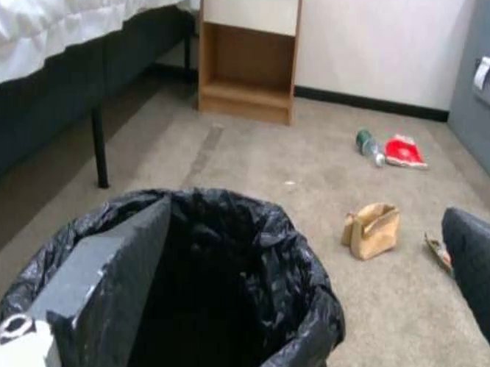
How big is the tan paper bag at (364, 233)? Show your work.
Physical size ≈ 16.8 cm
Opposite edges: (342, 244), (399, 218)
Apparent size = √((399 − 342)² + (244 − 218)²) = 63 px
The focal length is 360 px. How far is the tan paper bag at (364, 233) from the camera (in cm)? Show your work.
Distance from the camera = focal length × physical size / apparent size = 360 × 16.8 / 63 = 96.0 cm
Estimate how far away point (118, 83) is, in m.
0.937
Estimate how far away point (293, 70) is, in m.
1.434
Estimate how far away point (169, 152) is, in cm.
118.2
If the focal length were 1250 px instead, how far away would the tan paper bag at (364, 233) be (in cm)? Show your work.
Distance from the camera = focal length × physical size / apparent size = 1250 × 16.8 / 63 = 333.3 cm
